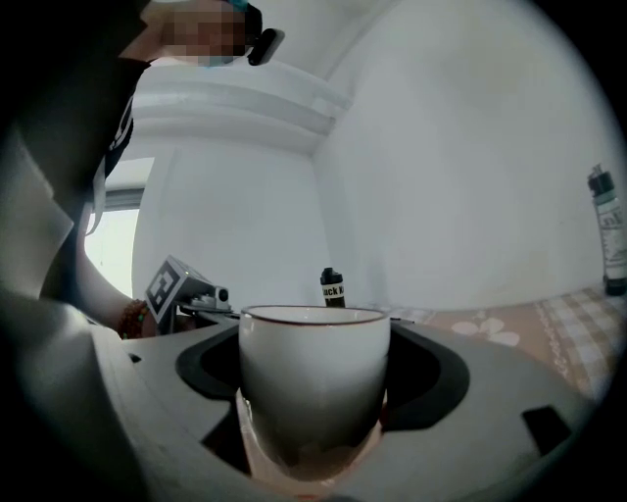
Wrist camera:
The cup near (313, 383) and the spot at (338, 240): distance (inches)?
Around 32.6 inches.
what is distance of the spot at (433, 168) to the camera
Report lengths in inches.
Around 15.0 inches.
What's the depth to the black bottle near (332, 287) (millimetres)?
Around 522 millimetres.
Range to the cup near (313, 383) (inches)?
Around 1.8 inches.
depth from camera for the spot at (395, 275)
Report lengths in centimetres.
Around 54.9 centimetres.
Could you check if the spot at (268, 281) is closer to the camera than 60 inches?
Yes.
